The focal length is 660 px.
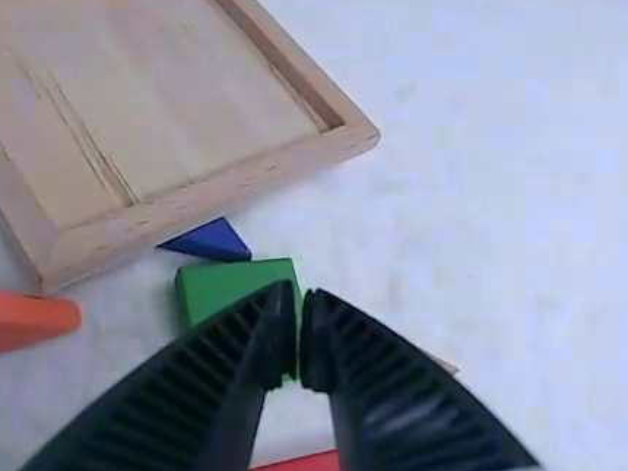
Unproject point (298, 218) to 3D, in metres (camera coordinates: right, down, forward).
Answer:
(-0.005, -0.005, 0.202)

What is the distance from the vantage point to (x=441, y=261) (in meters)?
0.209

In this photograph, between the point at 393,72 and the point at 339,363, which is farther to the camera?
the point at 393,72

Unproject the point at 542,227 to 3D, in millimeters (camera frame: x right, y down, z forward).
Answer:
(79, -3, 227)

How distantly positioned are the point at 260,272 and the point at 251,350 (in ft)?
0.244

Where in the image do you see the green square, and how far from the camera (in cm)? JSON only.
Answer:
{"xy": [230, 285], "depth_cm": 18.0}

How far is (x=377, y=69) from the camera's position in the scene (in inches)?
9.45

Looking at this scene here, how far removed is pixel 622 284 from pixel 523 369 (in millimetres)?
56

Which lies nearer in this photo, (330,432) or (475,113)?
(330,432)

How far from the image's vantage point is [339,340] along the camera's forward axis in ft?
0.369

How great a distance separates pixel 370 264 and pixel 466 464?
4.59 inches

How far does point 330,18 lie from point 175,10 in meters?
0.058

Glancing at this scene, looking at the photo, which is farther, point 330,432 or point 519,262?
point 519,262

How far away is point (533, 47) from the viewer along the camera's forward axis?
27.4cm

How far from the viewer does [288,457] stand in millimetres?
171

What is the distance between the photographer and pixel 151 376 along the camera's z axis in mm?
103

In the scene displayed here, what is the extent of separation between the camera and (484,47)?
26.4 cm

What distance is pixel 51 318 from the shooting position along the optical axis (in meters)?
0.163
